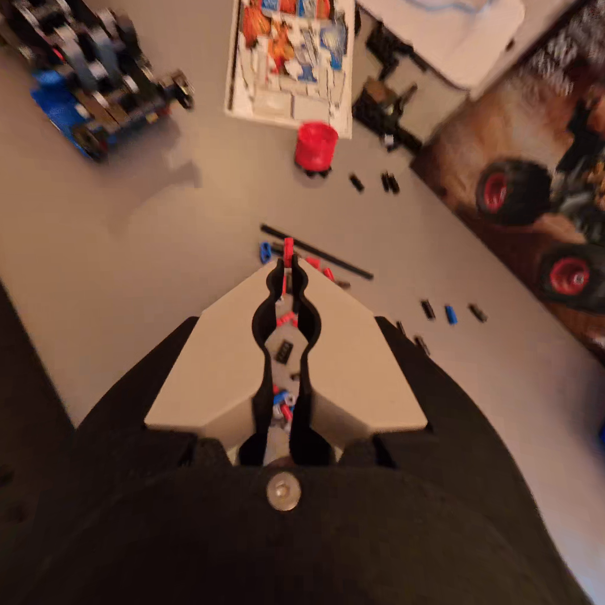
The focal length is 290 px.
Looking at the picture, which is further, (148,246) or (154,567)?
(148,246)

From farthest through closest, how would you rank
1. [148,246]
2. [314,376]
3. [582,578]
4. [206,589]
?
1. [582,578]
2. [148,246]
3. [314,376]
4. [206,589]

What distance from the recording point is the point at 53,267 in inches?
6.98

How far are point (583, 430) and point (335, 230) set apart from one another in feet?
0.88

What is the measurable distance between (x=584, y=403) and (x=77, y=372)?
15.53 inches

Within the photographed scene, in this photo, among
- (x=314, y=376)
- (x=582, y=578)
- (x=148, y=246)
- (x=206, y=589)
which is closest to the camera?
(x=206, y=589)

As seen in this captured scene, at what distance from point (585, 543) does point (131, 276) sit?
15.62 inches

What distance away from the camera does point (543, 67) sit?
15.9 cm

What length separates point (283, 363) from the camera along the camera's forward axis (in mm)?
203

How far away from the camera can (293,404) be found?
0.665ft

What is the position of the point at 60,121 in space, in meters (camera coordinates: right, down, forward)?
(-0.156, -0.117, 0.174)

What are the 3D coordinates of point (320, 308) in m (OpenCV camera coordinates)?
(0.005, 0.002, 0.099)

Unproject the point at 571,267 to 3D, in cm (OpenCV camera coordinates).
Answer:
(20.2, -2.7, 23.1)

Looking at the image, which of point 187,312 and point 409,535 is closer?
point 409,535

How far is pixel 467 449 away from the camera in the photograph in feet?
0.21

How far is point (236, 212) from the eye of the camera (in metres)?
0.21

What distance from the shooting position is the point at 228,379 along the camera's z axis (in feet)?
0.24

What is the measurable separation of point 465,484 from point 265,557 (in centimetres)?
3.8

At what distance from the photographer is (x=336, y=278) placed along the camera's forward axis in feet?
0.75

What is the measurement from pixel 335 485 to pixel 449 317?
225 mm

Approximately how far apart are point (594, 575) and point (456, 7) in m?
0.52

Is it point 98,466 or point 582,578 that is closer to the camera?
point 98,466

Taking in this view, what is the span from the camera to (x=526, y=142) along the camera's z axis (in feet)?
0.62
